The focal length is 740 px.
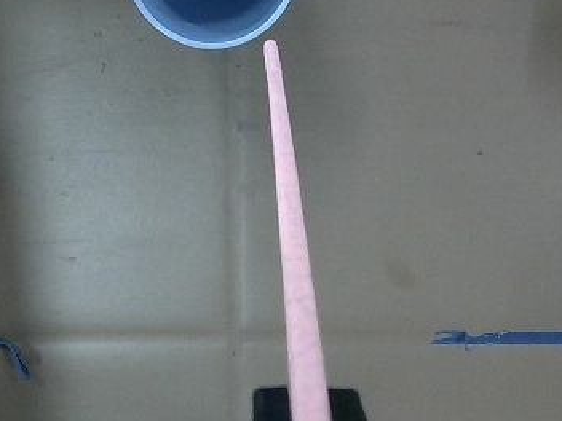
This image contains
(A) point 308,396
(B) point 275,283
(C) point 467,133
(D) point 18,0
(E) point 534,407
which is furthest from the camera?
(E) point 534,407

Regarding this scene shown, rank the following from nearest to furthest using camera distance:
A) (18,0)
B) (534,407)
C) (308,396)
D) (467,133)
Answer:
(308,396) → (18,0) → (467,133) → (534,407)

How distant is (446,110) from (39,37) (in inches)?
9.92

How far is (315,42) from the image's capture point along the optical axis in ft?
1.442

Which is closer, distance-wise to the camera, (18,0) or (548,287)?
(18,0)

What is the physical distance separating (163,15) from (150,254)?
7.16 inches

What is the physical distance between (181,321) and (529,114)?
262 mm

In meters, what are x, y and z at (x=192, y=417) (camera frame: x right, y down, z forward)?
(-0.062, 0.145, 0.526)

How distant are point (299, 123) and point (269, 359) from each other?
16.7 cm

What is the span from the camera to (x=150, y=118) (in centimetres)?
45.3

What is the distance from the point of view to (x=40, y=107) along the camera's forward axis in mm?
449

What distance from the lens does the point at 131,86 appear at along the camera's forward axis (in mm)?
446

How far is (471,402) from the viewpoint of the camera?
528mm

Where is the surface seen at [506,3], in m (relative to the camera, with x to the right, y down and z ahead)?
(0.134, -0.123, 0.435)

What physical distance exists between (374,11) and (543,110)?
0.123 meters

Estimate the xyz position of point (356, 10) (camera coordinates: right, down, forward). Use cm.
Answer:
(4.5, -11.9, 43.4)

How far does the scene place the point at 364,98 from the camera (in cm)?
45.2

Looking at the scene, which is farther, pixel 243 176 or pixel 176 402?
pixel 176 402

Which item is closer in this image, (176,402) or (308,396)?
(308,396)

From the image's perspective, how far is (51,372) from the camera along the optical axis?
20.14 inches

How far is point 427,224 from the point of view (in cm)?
48.1

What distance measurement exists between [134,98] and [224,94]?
0.181ft

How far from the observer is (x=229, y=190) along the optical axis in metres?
0.470
